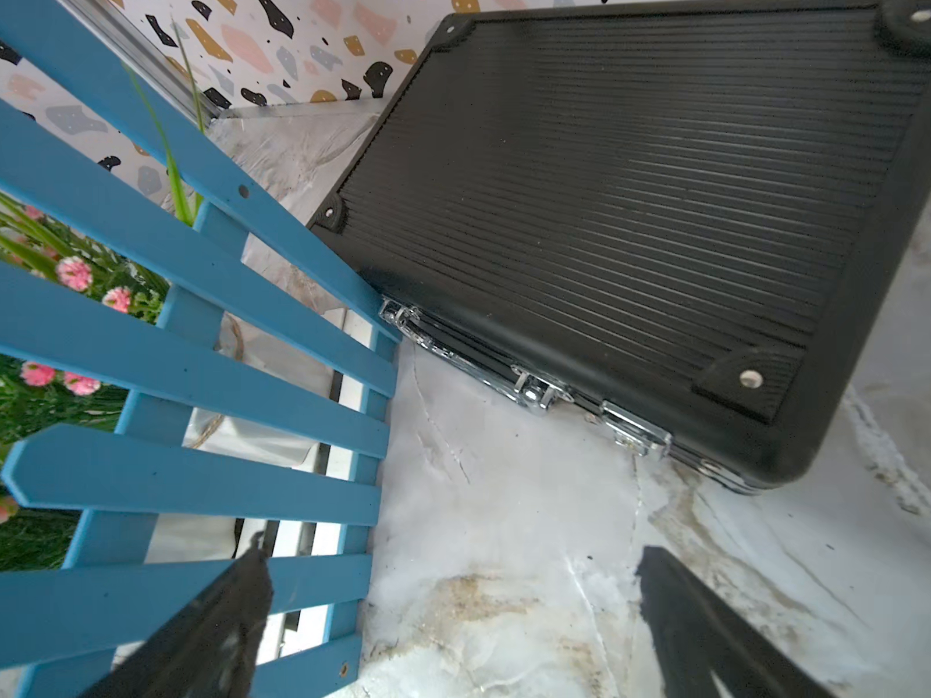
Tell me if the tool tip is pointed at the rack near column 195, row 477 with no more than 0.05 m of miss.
No
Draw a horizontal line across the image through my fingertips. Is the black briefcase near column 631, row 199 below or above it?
Above
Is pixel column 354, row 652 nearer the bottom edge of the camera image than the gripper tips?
Yes
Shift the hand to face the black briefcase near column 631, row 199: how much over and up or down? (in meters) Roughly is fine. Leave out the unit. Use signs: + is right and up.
(0.08, 0.06)
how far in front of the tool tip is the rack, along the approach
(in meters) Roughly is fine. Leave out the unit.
0.05
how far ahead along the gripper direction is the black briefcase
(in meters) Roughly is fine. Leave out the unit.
0.13
